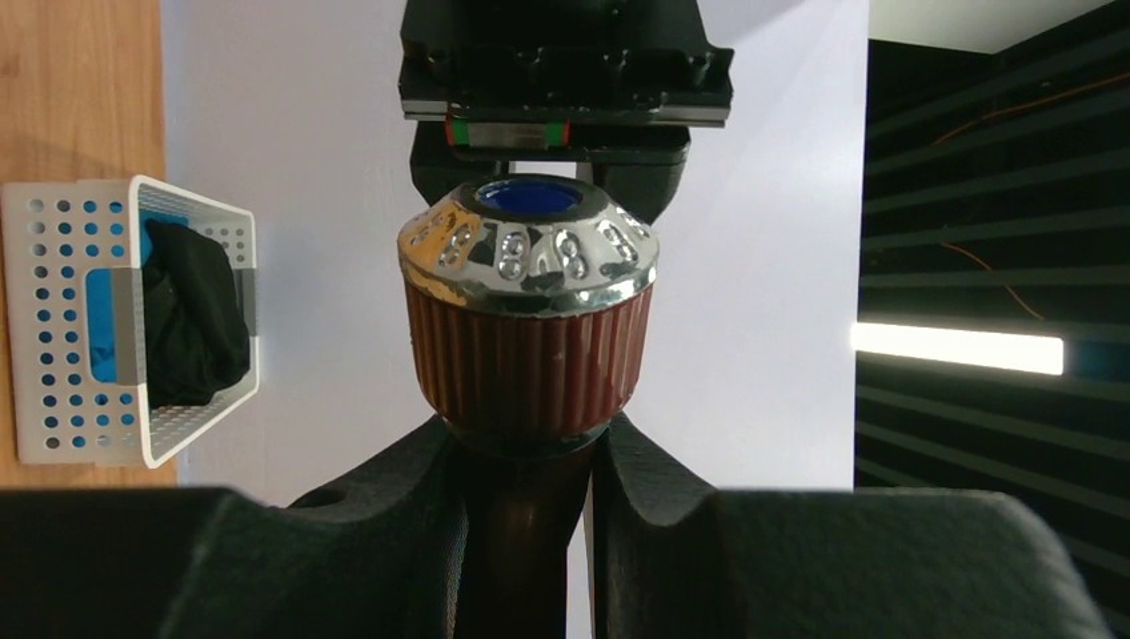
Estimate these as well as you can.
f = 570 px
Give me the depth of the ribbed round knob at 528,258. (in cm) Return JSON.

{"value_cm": 7.4}

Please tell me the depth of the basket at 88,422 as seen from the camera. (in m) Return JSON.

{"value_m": 0.393}

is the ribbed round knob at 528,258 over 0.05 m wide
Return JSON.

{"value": false}

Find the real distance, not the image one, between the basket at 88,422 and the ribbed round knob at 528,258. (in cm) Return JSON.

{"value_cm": 46.2}

